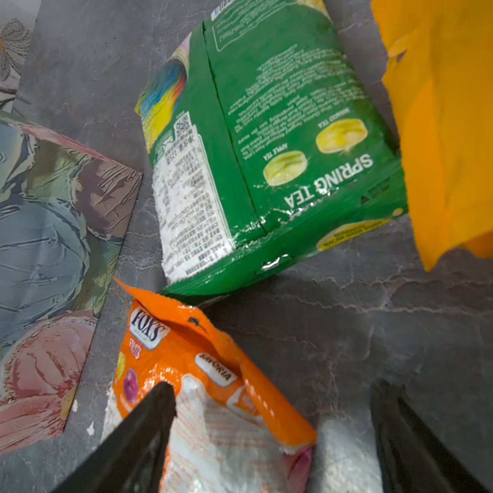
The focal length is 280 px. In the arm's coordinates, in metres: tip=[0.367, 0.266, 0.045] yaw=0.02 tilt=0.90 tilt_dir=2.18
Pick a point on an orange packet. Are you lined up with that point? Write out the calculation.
Orange packet: pixel (205, 387)
Spot straight below the gripper: (274, 394)
Gap right in the image ≈ -0.026 m
Gap up in the image ≈ 0.001 m
Image right, in the arm's axes = (cos(yaw), sin(yaw)) = (cos(0.02), sin(0.02)) = (1.000, 0.020)
Image up, in the arm's axes = (-sin(yaw), cos(yaw)) = (-0.020, 1.000)
Move = gap right × image right + gap up × image up = -0.026 × (1.000, 0.020) + 0.001 × (-0.020, 1.000) = (-0.026, 0.000) m
Target = tip + move = (0.367, 0.266) + (-0.026, 0.000) = (0.341, 0.266) m
Distance to move = √((-0.026)² + 0.000²) = 0.026 m
Lined up (within 0.02 m)? 0.026 ≥ 0.02, so no
